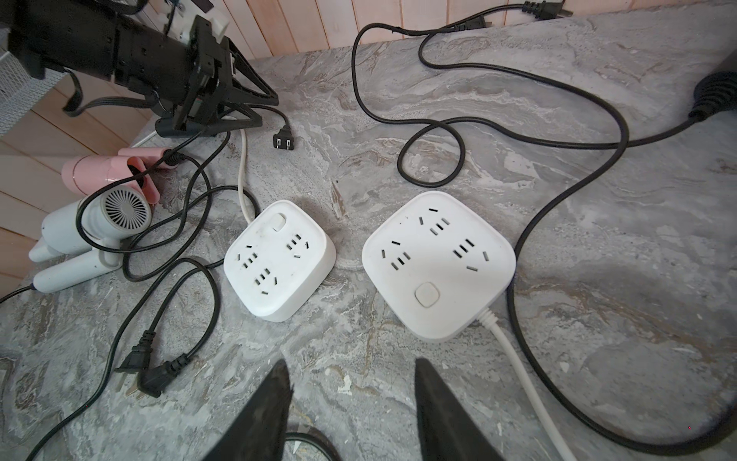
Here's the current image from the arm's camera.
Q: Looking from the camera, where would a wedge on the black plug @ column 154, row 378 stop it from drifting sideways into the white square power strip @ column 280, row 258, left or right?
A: right
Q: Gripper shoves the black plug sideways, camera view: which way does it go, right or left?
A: left
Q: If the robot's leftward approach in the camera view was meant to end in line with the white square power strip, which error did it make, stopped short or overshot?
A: stopped short
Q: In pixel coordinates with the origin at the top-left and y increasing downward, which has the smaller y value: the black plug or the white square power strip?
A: the white square power strip
